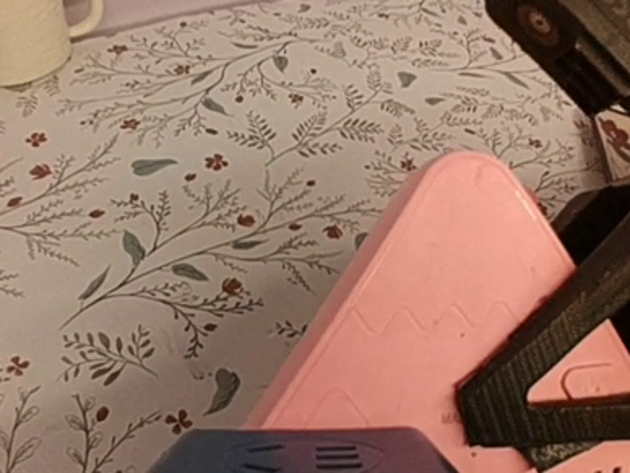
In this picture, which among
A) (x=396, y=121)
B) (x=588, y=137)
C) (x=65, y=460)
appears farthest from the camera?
(x=588, y=137)

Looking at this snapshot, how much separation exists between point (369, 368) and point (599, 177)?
0.404 metres

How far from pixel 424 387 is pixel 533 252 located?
0.135ft

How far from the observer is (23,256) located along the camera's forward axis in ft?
1.000

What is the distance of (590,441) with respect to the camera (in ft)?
0.374

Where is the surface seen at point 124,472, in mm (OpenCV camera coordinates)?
(-88, 109, 230)

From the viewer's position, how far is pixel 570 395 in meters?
0.121

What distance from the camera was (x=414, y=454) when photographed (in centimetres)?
10.0

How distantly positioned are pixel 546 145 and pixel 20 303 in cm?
43.0

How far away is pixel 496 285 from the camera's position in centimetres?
12.5

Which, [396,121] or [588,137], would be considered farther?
[588,137]

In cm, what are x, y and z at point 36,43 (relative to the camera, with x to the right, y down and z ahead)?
(-23.4, -16.4, 40.7)

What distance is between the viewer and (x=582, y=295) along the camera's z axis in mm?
114

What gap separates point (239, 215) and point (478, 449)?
25.3 centimetres

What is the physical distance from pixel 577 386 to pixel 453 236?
0.158ft

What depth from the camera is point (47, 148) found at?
1.222 feet

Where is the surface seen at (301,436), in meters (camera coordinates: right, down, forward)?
(-0.003, 0.042, 0.112)

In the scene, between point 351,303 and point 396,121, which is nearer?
point 351,303

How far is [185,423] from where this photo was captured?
252mm

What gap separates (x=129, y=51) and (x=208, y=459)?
1.528 feet

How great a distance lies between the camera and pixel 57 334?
27.3 centimetres

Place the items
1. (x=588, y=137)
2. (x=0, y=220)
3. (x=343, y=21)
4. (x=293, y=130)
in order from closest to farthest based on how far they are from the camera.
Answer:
1. (x=0, y=220)
2. (x=293, y=130)
3. (x=588, y=137)
4. (x=343, y=21)
